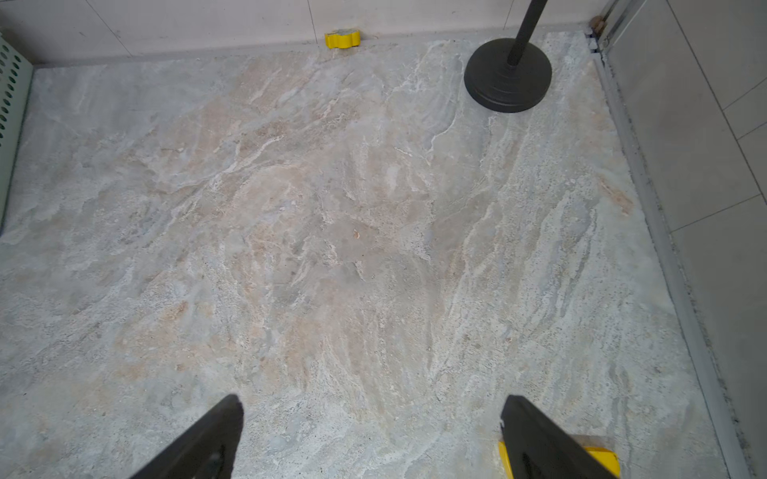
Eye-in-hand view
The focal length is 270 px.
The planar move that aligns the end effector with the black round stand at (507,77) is 18.4 cm right and 12.4 cm up.
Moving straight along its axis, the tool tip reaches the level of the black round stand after 37.7 cm.
